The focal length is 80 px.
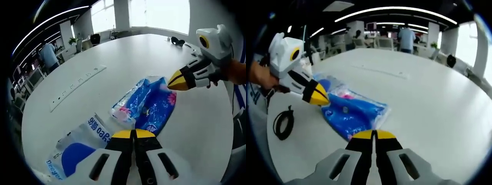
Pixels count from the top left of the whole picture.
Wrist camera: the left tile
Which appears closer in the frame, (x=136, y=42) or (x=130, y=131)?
(x=130, y=131)

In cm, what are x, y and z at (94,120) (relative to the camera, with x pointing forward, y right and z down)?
(14.4, -7.1, 5.0)

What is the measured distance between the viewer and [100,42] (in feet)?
5.684

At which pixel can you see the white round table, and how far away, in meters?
(115, 65), 0.322 meters

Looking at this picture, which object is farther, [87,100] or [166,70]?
[166,70]

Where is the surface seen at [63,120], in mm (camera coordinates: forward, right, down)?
(160, -186, 71)

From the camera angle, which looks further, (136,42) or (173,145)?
(136,42)

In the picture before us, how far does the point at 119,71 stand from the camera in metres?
0.286

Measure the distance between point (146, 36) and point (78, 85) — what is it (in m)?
1.153

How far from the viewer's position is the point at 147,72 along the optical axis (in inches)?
10.68

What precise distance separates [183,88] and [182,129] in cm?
8.6

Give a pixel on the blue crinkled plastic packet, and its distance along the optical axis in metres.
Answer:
[147, 104], 0.164 metres

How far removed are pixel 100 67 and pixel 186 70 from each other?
0.320m

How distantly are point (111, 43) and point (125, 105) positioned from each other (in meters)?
0.726

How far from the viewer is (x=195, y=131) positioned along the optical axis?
0.123m

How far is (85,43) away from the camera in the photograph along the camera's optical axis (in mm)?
2339

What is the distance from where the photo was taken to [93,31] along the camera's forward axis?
2.803 m

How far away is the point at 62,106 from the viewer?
0.631 ft

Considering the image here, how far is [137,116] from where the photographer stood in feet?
0.454
